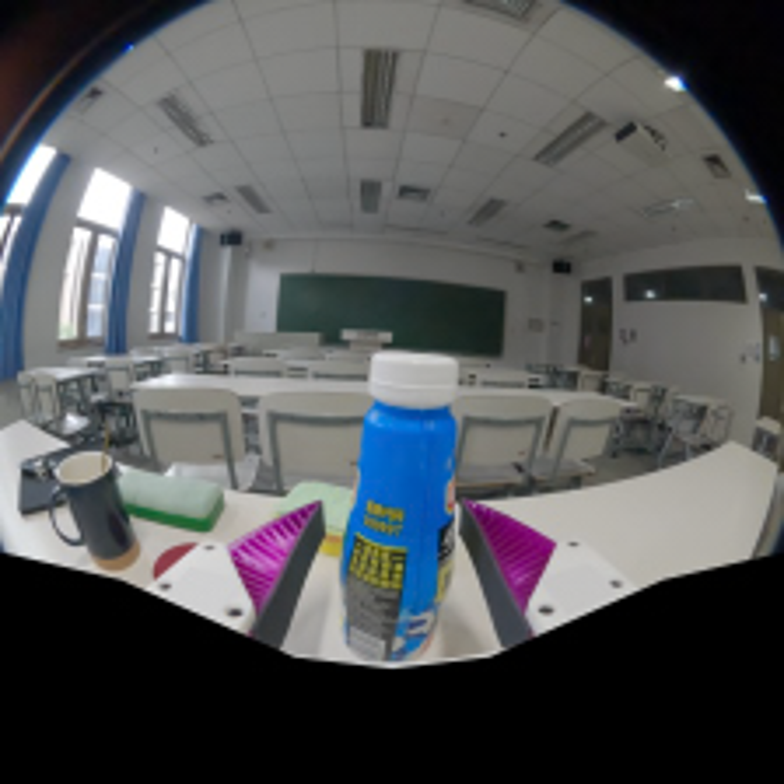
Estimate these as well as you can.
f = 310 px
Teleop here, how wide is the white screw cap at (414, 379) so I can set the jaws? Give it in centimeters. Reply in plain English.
The white screw cap at (414, 379) measures 2.0 cm across.
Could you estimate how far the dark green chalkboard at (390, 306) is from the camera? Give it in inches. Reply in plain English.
Looking through the camera, the dark green chalkboard at (390, 306) is about 225.4 in away.
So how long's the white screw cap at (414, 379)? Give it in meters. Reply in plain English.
The length of the white screw cap at (414, 379) is about 0.034 m.
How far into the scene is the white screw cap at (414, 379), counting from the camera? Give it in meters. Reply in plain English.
Along the camera's viewing axis, the white screw cap at (414, 379) is 0.117 m out.
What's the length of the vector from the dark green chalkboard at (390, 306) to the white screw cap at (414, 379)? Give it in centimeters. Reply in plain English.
The white screw cap at (414, 379) lies at a distance from the dark green chalkboard at (390, 306) of about 583.6 cm.
